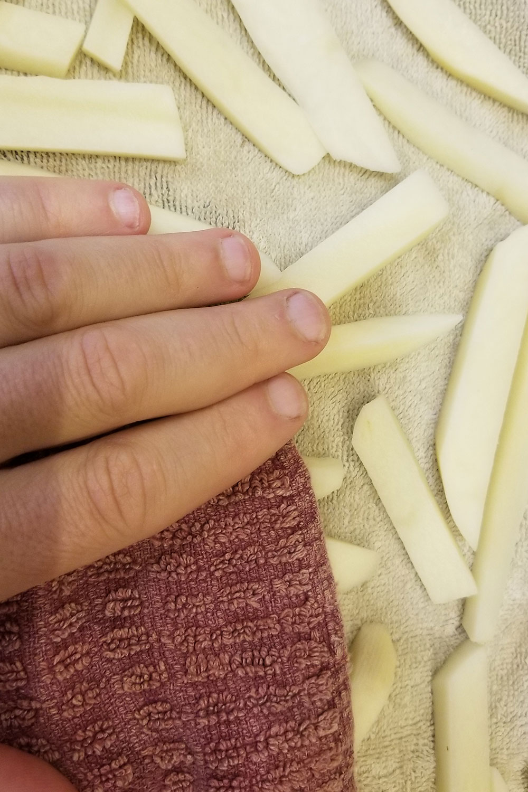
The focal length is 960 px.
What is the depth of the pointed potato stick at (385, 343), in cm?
21.8
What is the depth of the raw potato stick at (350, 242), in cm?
21.2
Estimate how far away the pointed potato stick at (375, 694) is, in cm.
22.4
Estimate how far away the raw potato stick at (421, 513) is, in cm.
22.4
